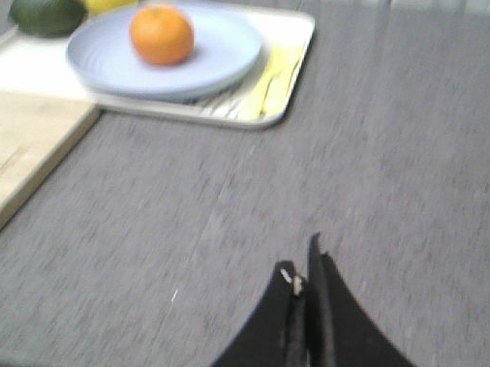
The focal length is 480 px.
Q: Give me the width of the orange, please. [inches] No need to be exact. Number only.
A: 3
Q: How far is the wooden cutting board at (35, 130) located from the tray at (29, 65) in inches? No need to be exact. Number only.
A: 6
Q: How far into the scene is the tray at (29, 65), counting from the camera in inches? No need to be exact. Number only.
A: 23
